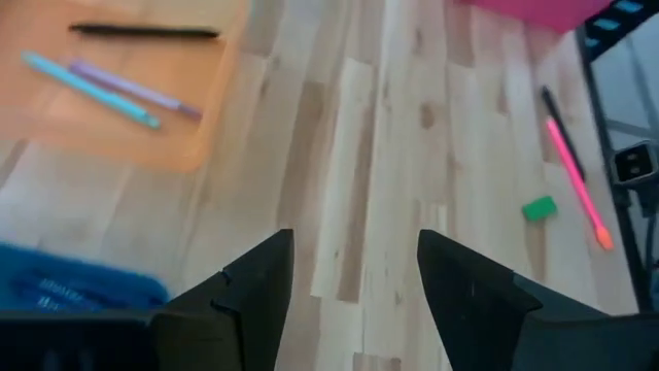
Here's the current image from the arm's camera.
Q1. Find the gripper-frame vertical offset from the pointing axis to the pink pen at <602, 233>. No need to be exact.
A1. Down 12 centimetres

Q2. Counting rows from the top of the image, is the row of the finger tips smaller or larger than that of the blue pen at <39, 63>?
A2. Larger

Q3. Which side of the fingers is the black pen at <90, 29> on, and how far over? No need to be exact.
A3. Left 26 centimetres

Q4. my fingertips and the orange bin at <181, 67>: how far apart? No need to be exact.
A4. 33 centimetres

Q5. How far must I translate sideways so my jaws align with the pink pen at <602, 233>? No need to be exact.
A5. Right 30 centimetres

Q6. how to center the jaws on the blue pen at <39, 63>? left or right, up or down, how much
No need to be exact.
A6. Left 29 centimetres, then up 6 centimetres

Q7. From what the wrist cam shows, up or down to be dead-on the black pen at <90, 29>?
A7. Up

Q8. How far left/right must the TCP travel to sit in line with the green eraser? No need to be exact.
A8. Right 23 centimetres

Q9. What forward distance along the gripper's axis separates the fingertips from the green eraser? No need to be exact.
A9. 25 centimetres

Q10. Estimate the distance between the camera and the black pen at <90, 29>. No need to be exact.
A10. 34 centimetres

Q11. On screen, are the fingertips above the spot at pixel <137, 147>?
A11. No

